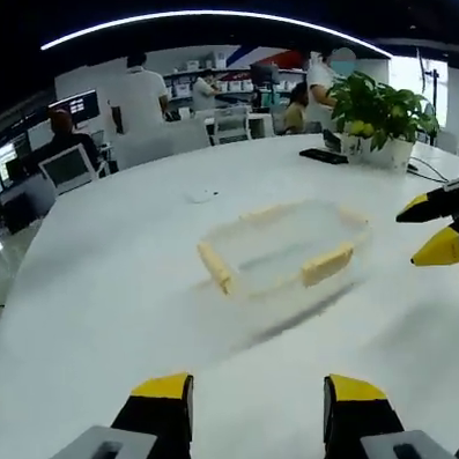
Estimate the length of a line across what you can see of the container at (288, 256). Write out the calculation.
Real size ≈ 12.8 cm
Opposite edges: (270, 208), (314, 306)
Apparent size = √((314 - 270)² + (306 - 208)²) = 107 px
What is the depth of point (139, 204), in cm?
52.8
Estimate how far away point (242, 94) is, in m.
4.59
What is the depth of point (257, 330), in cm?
24.2
